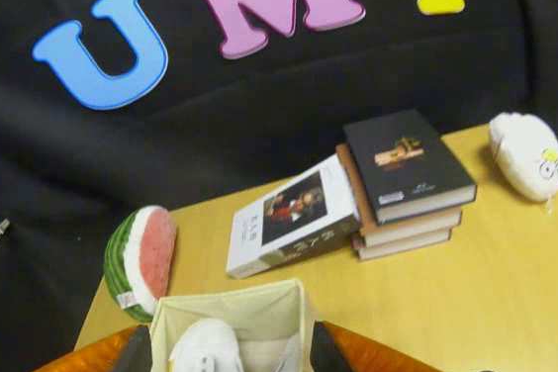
how wide would u say the watermelon slice toy located at <141, 260> is
In centimetres, please.
Answer: 13.4 cm
Quick one: depth of the storage box located at <273, 303> (centimetres)?
Answer: 37.1 cm
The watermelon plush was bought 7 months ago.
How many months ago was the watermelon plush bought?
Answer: The watermelon plush was bought 7 months ago.
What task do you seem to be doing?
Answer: Moving a bin holding white shoes
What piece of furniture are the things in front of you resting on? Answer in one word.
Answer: Table
the depth at the watermelon slice toy located at <141, 260> (centimetres)?
Answer: 59.7 cm
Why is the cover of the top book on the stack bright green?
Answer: The cover of the top book on the stack isn't bright green; it's black.
